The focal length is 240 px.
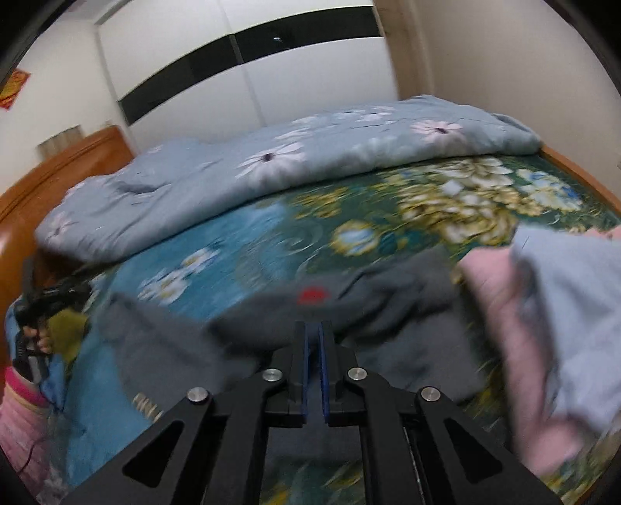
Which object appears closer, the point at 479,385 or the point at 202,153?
the point at 479,385

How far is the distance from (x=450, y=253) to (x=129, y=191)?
3.675ft

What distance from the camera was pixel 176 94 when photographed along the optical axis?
118.4 cm

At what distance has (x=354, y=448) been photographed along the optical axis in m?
0.14

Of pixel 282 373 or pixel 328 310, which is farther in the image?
pixel 328 310

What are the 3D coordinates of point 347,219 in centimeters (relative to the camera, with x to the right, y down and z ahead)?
(6.6, -8.2, 40.2)

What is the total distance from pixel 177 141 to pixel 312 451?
1603mm

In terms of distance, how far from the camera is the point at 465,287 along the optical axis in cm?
23.4

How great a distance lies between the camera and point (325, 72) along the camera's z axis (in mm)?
1225

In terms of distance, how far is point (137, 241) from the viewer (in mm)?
584

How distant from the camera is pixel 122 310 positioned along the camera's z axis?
0.40 metres

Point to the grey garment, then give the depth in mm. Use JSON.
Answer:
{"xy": [408, 323], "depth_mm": 203}

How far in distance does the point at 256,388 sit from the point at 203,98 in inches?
73.36

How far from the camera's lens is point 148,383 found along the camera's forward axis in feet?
0.79

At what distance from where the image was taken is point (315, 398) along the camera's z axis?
17.4 cm

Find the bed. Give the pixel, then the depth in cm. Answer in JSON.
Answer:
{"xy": [241, 249], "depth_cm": 43.2}

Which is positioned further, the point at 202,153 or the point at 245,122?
the point at 245,122

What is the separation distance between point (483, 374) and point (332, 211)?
359 millimetres

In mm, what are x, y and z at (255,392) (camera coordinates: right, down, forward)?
(-17, 40, 67)
